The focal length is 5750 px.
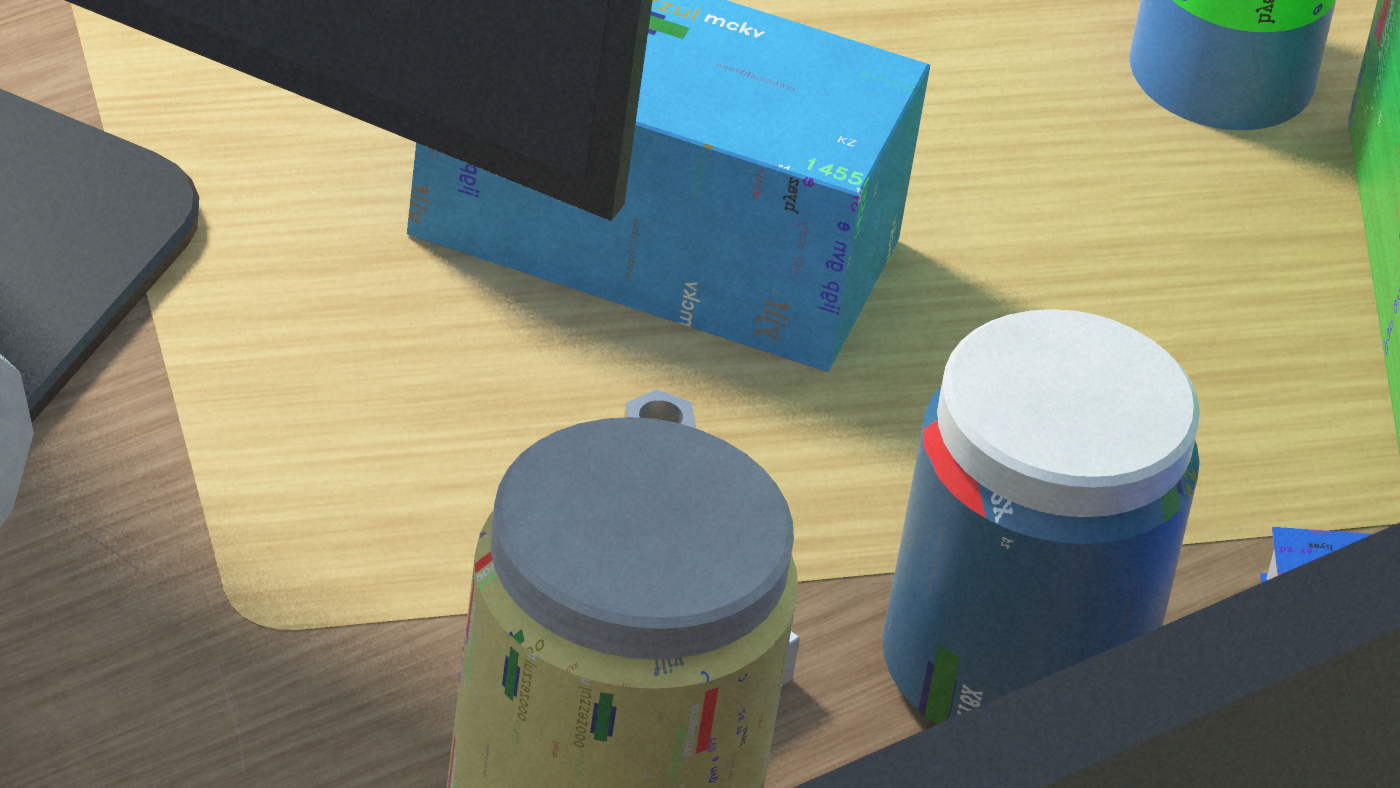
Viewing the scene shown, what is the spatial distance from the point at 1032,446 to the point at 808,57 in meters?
0.21

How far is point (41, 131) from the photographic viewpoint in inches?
67.97

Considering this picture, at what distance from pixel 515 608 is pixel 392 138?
340 millimetres

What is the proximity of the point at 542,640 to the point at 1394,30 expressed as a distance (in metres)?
0.43

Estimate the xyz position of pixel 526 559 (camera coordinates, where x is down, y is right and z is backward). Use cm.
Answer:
(4.1, -4.3, -143.9)

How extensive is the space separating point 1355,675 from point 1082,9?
2.863ft

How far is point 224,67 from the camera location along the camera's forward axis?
177.4cm

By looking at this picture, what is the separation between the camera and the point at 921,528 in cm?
156.4

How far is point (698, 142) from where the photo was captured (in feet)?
5.46

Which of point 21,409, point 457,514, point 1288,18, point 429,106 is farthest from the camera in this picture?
point 1288,18

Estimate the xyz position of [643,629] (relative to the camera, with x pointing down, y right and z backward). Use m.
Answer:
(0.059, -0.014, -1.429)

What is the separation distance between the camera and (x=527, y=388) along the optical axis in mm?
1682

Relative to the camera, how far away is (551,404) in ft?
5.51

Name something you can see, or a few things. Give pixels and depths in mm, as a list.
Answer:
- box (721, 185): 1670 mm

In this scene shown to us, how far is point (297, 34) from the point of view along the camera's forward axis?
1.55 meters

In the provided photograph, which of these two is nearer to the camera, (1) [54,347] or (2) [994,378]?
(2) [994,378]

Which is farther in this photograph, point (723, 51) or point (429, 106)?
point (723, 51)

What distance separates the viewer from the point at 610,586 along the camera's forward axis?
1.44 m
